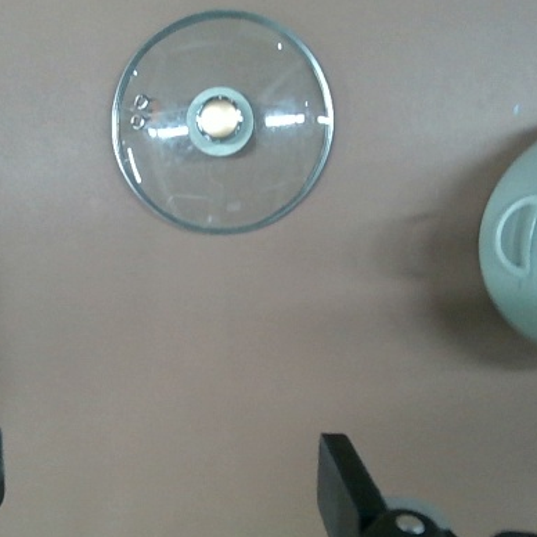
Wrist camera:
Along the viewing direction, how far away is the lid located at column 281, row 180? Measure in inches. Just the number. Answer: 23.5
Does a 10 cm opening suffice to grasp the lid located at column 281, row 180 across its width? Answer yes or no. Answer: No.
